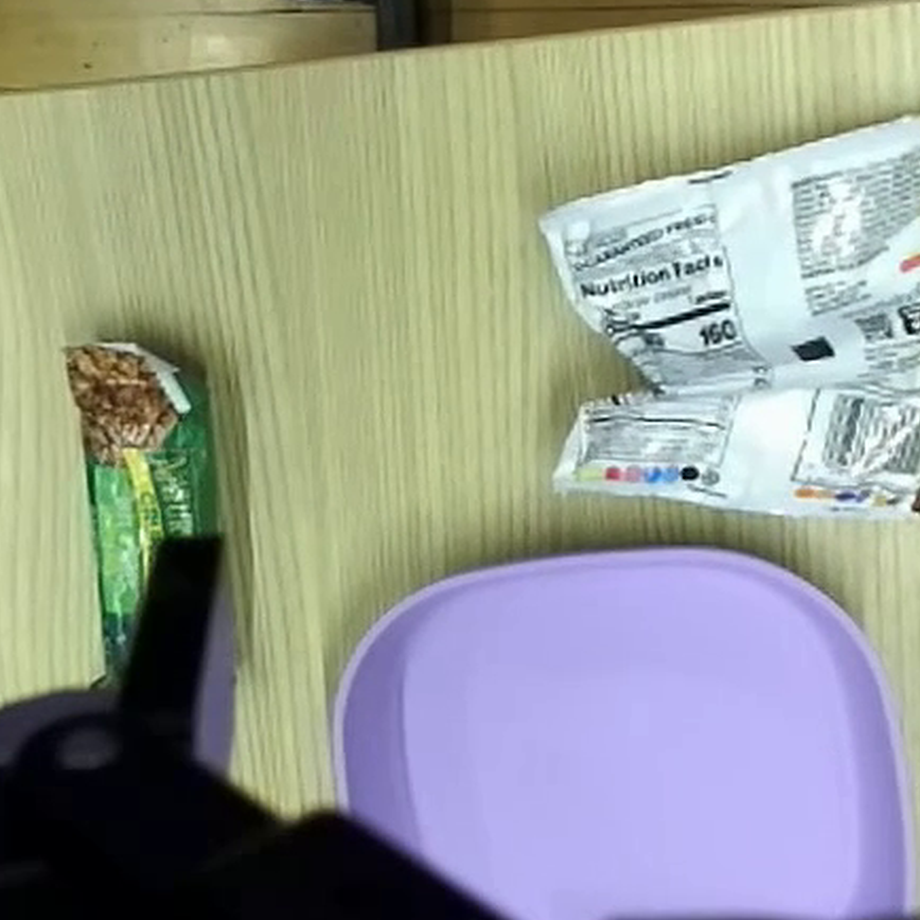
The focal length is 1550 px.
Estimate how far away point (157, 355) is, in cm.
53.3
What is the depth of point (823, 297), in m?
0.470
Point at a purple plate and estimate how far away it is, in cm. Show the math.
Location: (611, 709)
Edge pixels: (339, 769), (892, 722)
Span in pixels = √((892 − 339)² + (769 − 722)²) = 555 px
Physical span ≈ 18.3 cm
Distance from the camera = focal length × physical span ÷ span in pixels = 1550 × 18.3 ÷ 555 = 51.1 cm
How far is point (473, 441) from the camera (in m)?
0.519
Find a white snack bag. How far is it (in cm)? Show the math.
Location: (742, 268)
Edge pixels: (739, 165), (743, 385)
Span in pixels = √((743 − 739)² + (385 − 165)²) = 220 px
Physical span ≈ 6.5 cm
Distance from the camera = focal length × physical span ÷ span in pixels = 1550 × 6.5 ÷ 220 = 45.8 cm
